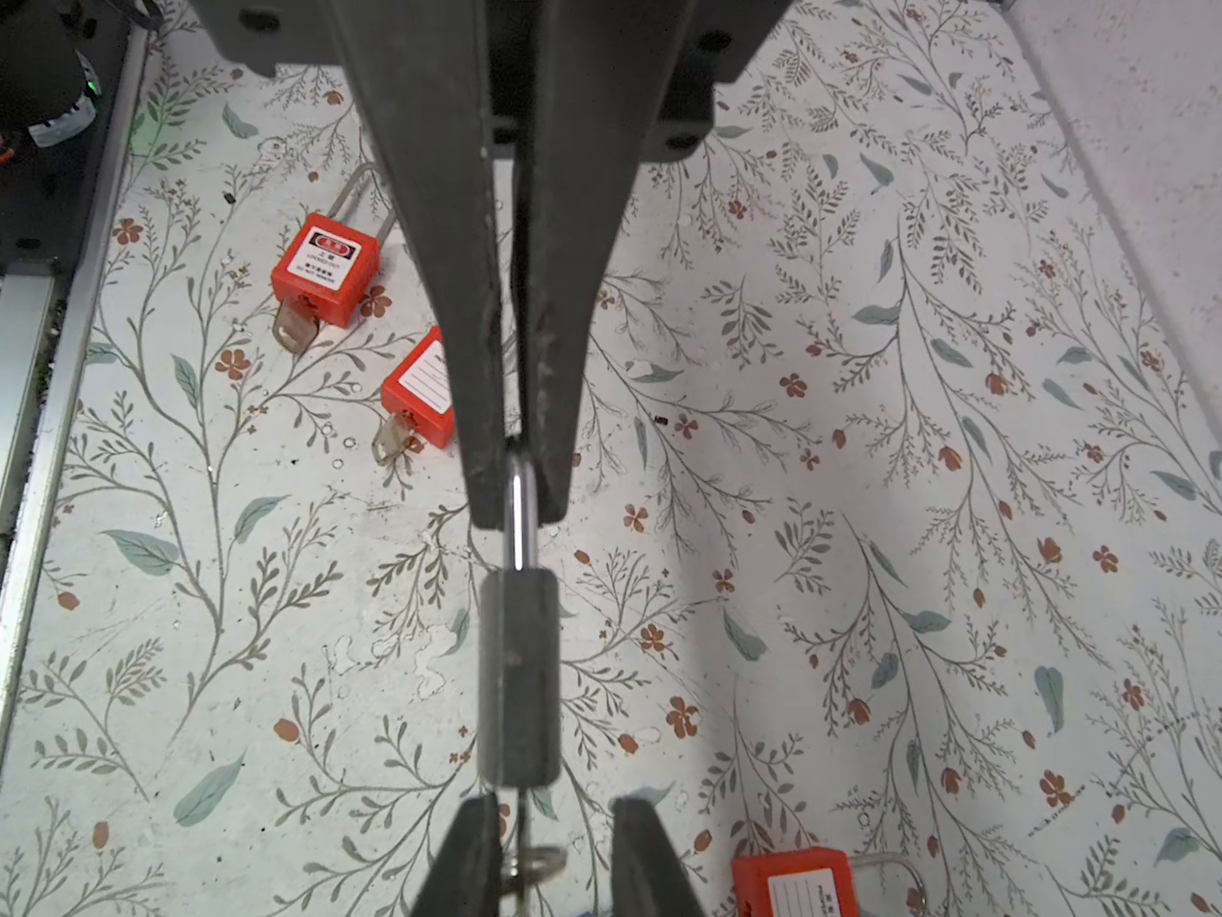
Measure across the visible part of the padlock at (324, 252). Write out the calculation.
True size ≈ 4.4 cm
Edges: (296, 235), (370, 282)
Apparent size = √((370 - 296)² + (282 - 235)²) = 88 px
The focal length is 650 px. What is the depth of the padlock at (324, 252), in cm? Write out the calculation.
Depth = focal length · true size / apparent size = 650 · 4.4 / 88 = 32.5 cm
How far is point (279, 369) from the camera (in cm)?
33.0
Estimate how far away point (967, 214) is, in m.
0.491
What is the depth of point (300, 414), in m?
0.324
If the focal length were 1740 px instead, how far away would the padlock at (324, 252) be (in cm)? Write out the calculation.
Depth = focal length · true size / apparent size = 1740 · 4.4 / 88 = 87.0 cm
